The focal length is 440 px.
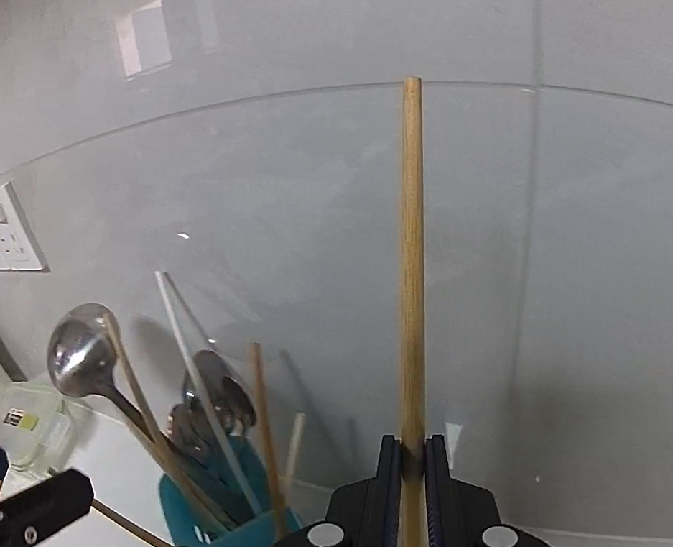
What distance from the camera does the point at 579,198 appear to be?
0.15 meters

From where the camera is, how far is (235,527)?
284 mm

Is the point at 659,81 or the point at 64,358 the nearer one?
the point at 659,81

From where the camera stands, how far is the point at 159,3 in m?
0.17

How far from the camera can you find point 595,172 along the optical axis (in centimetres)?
14.2

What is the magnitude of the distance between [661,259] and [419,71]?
12.3 centimetres

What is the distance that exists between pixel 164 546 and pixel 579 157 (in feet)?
0.98

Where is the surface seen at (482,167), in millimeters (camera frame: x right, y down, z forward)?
(55, -42, 161)

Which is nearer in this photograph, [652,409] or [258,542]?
[652,409]

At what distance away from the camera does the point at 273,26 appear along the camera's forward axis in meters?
0.16

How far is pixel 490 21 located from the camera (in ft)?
0.42

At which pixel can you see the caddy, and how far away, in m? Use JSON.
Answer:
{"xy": [255, 539], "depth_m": 0.242}

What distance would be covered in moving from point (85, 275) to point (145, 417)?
0.457ft

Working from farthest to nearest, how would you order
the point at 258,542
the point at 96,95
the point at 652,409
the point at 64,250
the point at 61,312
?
the point at 61,312 → the point at 64,250 → the point at 258,542 → the point at 96,95 → the point at 652,409

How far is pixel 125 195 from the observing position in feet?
0.82

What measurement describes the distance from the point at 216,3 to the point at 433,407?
0.806ft

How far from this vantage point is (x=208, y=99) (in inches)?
7.53

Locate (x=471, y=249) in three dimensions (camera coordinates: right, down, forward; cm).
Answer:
(5.7, -1.1, 18.4)
